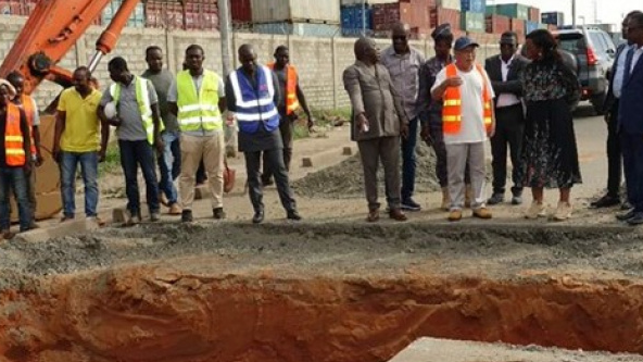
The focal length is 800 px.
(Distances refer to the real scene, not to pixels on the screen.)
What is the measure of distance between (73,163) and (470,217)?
416cm

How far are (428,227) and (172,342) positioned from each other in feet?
7.95

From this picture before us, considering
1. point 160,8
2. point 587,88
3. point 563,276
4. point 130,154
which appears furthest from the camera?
point 160,8

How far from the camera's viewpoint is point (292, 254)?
6.96 meters

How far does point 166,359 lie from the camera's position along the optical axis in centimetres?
674

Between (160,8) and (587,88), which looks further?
(160,8)

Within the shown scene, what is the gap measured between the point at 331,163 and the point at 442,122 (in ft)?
20.4

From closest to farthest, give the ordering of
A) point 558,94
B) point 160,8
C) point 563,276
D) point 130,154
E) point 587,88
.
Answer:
1. point 563,276
2. point 558,94
3. point 130,154
4. point 587,88
5. point 160,8

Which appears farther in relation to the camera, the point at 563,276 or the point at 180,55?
the point at 180,55

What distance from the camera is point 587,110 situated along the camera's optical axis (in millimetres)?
19704

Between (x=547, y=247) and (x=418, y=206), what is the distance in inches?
74.8

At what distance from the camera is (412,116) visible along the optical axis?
7884mm

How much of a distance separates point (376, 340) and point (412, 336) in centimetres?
29

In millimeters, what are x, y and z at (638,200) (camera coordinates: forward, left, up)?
(6629, -2651, -163)

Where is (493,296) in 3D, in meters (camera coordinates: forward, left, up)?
(5.80, -1.26, -0.84)

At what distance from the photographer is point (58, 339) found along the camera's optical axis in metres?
6.86

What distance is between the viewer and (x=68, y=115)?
840 centimetres

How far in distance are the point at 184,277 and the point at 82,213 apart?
421 centimetres

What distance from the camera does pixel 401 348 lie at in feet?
19.7

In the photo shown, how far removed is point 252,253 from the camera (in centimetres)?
710

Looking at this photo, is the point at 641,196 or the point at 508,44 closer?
the point at 641,196

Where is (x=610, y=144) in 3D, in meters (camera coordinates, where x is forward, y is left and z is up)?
(7.54, -2.75, 0.35)

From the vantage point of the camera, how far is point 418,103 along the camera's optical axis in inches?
309
